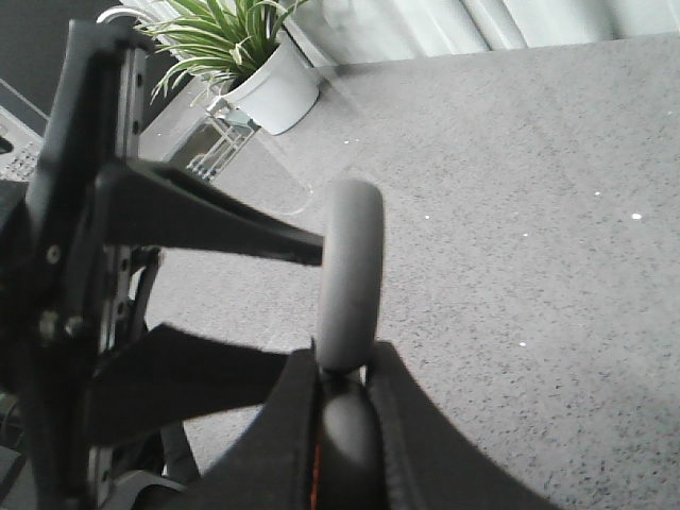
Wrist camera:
Q1. How much distance separates the camera from the spot at pixel x=81, y=375?
(A) 17.1 centimetres
(B) 28.3 centimetres
(C) 6.2 centimetres
(D) 10.3 centimetres
A1. A

Q2. Please estimate how far the spot at pixel x=112, y=328 lies from the white pot at x=271, y=89.
(A) 192.0 centimetres
(B) 88.4 centimetres
A2. B

Q3. The spot at pixel x=112, y=328 or the spot at pixel x=282, y=464: which one is farther away from the camera?
(A) the spot at pixel x=112, y=328
(B) the spot at pixel x=282, y=464
A3. A

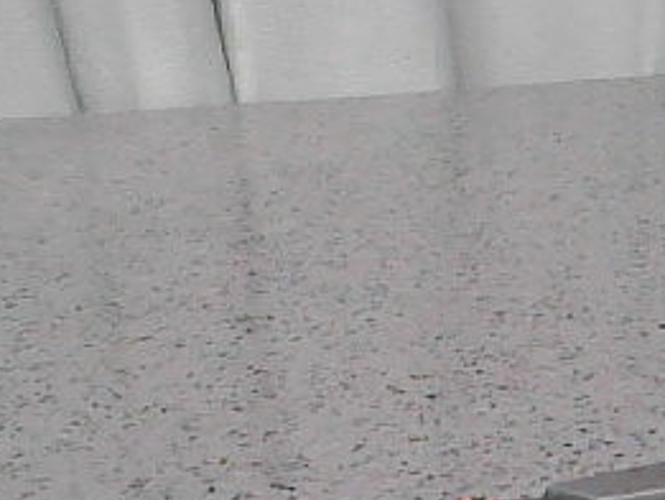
Q4. How much distance separates the camera from the spot at pixel x=477, y=480?
(A) 28.8 centimetres
(B) 59.0 centimetres
A4. A

Q5. Please estimate how far the spot at pixel x=327, y=93 lies from the spot at pixel x=549, y=294.
(A) 3.7 centimetres
(B) 13.3 centimetres
(C) 25.2 centimetres
(D) 7.0 centimetres
A5. C

Q6. The spot at pixel x=210, y=427 or the spot at pixel x=327, y=93: which one is farther away from the camera?
(A) the spot at pixel x=210, y=427
(B) the spot at pixel x=327, y=93
A6. B

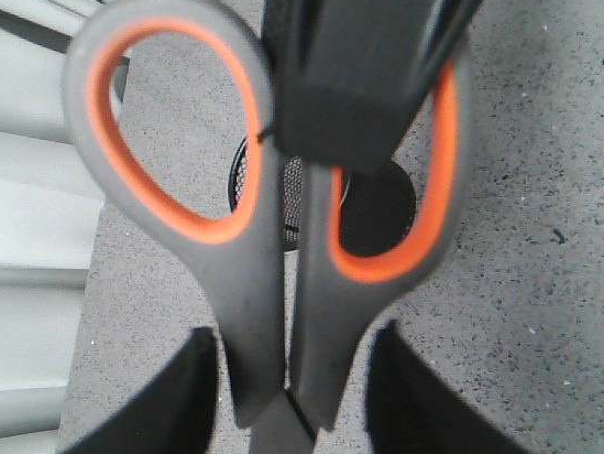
Q7. How much distance separates the camera from the scissors at x=262, y=302?
(A) 10.2 centimetres
(B) 21.4 centimetres
A7. A

Q8. Please estimate how far the scissors at x=262, y=302 lies from the spot at pixel x=447, y=36.
(A) 3.7 centimetres
(B) 12.8 centimetres
(C) 5.6 centimetres
(D) 8.5 centimetres
A8. C

Q9. The spot at pixel x=451, y=433 or the bucket at x=376, y=206: which one is farther away from the camera?
(A) the spot at pixel x=451, y=433
(B) the bucket at x=376, y=206
A9. B

